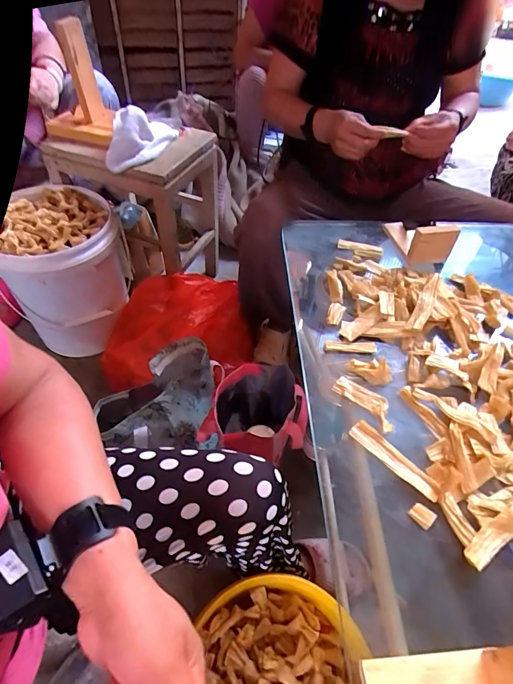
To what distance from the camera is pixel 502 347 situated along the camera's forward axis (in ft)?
1.751

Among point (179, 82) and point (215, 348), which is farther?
point (179, 82)

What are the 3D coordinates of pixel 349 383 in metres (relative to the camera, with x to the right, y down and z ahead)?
(0.124, 0.055, 0.509)

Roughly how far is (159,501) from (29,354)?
7.69 inches

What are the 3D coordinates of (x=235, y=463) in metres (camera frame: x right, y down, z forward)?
(-0.024, 0.135, 0.425)

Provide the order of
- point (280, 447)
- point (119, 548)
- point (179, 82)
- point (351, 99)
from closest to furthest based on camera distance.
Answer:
point (119, 548) → point (280, 447) → point (351, 99) → point (179, 82)

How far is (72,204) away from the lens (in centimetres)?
88.4

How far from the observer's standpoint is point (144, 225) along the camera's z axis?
115.6 cm

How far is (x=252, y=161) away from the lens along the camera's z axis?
1369mm

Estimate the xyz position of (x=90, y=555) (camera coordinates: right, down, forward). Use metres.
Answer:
(-0.120, 0.154, 0.276)

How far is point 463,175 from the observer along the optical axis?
2012 mm

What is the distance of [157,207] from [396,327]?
23.76 inches

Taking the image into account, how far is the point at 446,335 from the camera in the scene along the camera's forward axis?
0.580 m

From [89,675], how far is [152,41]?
2143mm

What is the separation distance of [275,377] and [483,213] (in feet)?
1.933

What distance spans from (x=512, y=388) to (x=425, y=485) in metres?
0.195

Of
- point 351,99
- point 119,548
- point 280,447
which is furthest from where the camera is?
point 351,99

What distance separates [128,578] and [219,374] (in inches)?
24.37

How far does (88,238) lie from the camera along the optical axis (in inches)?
33.50

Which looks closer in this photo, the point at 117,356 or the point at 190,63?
the point at 117,356

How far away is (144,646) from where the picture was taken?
243 mm

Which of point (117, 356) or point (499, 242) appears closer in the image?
point (499, 242)

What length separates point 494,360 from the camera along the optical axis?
0.522 m
